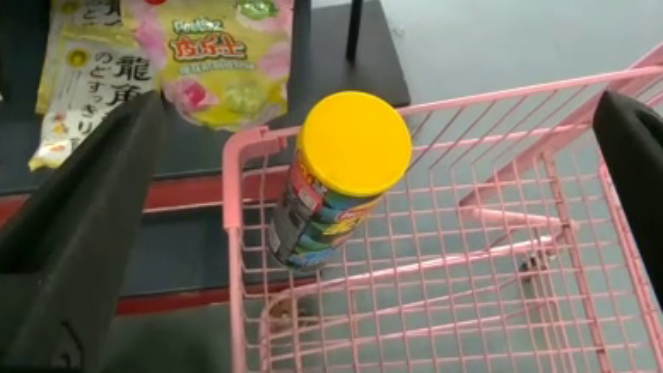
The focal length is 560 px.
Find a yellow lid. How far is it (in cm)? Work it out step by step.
Position in the image: (356, 137)
Edge pixels: (319, 180), (391, 108)
Size in the image = √((391 - 319)² + (180 - 108)²) = 102 px
Real size ≈ 6.1 cm
Depth = focal length · real size / size in the image = 560 · 6.1 / 102 = 33.5 cm
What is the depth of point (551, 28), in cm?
142.9
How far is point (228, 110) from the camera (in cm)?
62.2
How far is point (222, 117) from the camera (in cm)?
63.3
